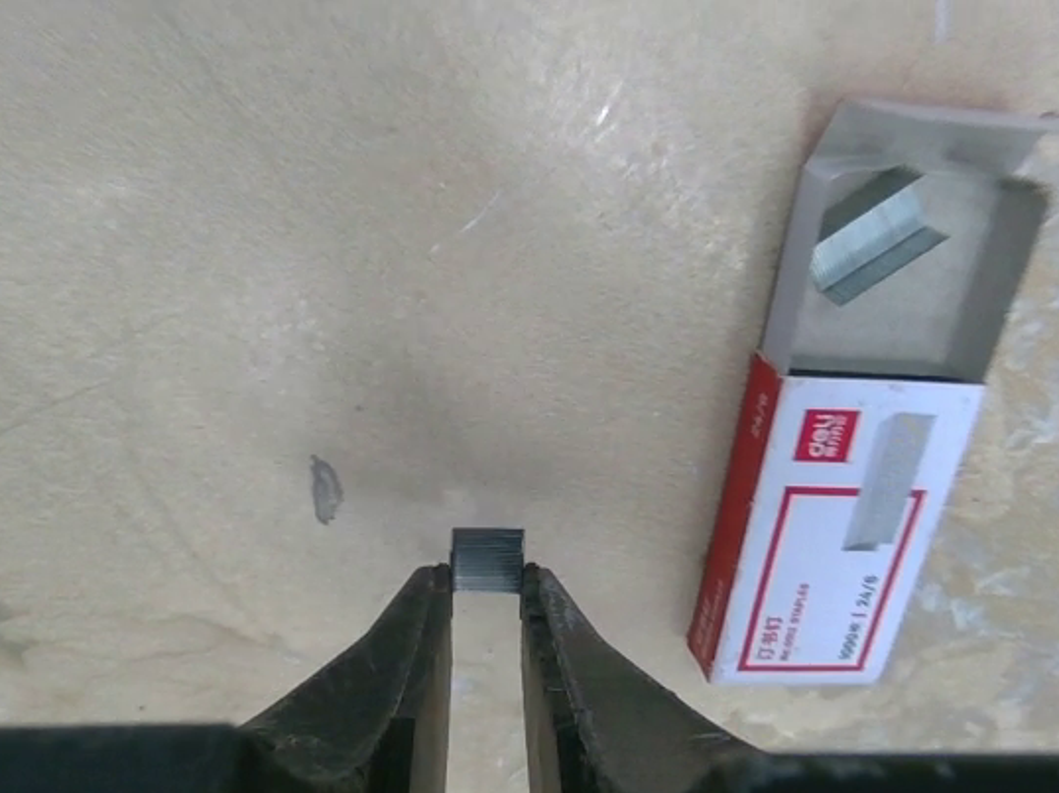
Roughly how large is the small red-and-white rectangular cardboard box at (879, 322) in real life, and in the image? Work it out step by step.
Physical size ≈ 10.8 cm
Endpoints: (744, 681), (960, 109)
Size in pixels = √((960 − 744)² + (681 − 109)²) = 611 px
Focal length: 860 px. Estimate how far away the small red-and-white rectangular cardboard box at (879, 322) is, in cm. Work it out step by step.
Depth = focal length × physical size ÷ size in pixels = 860 × 10.8 ÷ 611 = 15.2 cm
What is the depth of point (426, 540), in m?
0.170
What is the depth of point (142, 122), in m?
0.131
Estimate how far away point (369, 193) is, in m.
0.138
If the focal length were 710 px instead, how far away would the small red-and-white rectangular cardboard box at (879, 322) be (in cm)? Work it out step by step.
Depth = focal length × physical size ÷ size in pixels = 710 × 10.8 ÷ 611 = 12.5 cm
